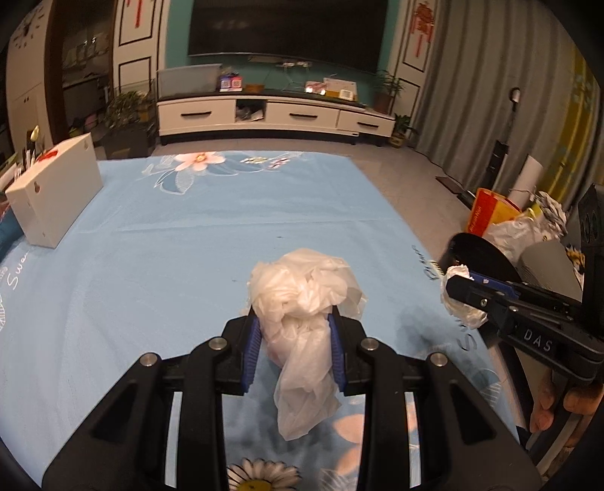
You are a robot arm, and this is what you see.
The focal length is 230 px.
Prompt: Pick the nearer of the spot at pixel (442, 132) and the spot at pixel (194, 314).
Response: The spot at pixel (194, 314)

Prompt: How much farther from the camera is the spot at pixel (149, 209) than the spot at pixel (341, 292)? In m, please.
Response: Approximately 0.202 m

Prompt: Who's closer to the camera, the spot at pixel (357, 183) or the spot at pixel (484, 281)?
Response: The spot at pixel (484, 281)

